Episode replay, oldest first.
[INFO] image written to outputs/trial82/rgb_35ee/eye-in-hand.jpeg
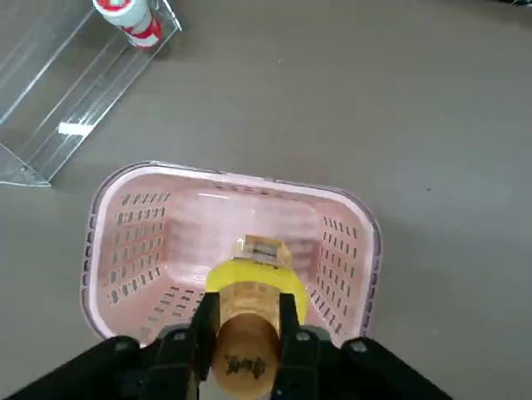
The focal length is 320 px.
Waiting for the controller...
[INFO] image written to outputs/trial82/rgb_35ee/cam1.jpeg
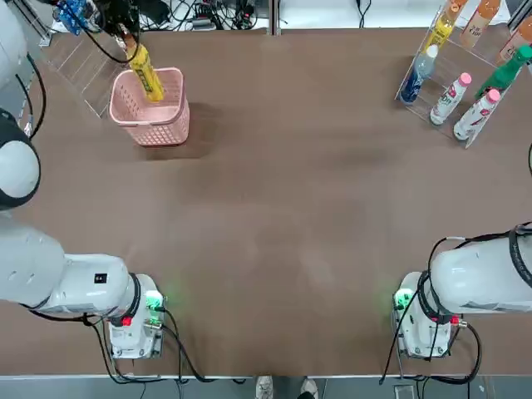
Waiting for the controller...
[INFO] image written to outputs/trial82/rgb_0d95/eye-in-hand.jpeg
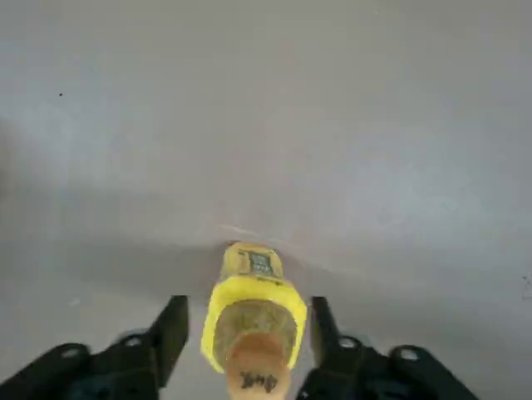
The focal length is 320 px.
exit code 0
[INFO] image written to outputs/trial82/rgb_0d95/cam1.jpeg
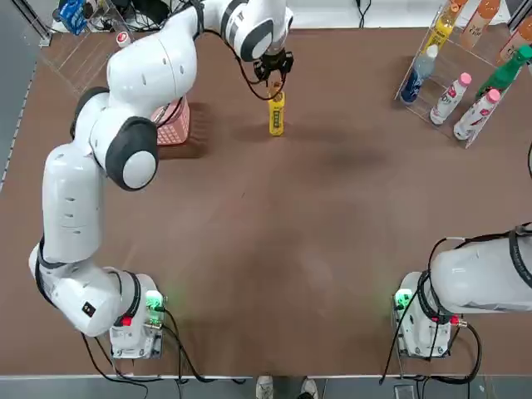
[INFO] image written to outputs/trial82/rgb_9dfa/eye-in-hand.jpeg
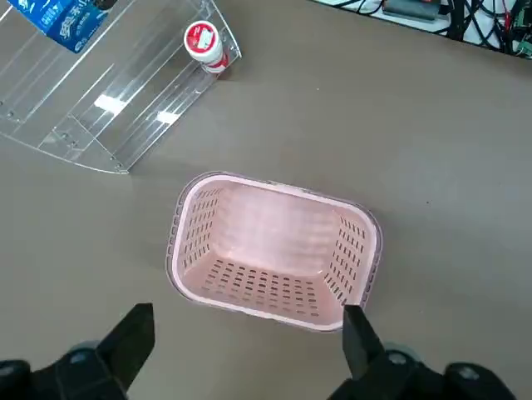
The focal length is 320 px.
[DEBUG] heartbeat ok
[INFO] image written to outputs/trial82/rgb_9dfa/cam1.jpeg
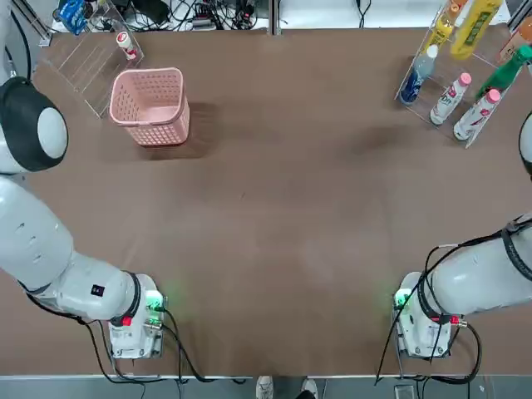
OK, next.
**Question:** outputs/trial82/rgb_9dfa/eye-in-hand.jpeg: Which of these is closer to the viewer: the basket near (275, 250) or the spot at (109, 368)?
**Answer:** the spot at (109, 368)

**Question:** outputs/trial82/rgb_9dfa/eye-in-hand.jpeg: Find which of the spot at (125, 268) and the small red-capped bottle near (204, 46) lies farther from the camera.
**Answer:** the spot at (125, 268)

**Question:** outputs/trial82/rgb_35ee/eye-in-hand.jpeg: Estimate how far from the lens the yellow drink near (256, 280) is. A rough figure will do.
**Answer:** 18 centimetres

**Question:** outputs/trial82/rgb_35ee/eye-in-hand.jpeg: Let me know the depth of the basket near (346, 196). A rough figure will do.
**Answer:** 33 centimetres

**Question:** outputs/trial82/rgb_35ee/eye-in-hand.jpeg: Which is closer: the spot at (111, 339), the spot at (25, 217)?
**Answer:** the spot at (111, 339)

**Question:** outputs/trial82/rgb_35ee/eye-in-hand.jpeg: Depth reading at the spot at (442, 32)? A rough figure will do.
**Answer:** 49 centimetres

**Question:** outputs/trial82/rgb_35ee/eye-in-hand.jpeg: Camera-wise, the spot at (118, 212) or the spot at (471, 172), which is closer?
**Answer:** the spot at (118, 212)

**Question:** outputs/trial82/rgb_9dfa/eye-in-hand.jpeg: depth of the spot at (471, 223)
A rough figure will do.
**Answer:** 63 centimetres

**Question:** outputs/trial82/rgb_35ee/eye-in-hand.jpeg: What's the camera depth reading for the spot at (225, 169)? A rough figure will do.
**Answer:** 50 centimetres

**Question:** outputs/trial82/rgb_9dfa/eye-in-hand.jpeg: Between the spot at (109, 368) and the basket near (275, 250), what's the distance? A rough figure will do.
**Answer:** 54 centimetres

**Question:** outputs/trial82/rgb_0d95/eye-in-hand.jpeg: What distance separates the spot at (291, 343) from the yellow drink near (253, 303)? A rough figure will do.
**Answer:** 3 centimetres

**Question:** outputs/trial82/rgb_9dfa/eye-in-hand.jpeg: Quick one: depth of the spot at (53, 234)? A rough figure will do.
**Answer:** 65 centimetres

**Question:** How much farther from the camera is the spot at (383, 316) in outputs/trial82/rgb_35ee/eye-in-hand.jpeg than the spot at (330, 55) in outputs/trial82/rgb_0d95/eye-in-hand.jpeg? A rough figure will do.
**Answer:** 16 centimetres

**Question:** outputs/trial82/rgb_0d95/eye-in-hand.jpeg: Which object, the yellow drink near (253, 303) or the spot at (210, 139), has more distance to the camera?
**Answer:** the spot at (210, 139)

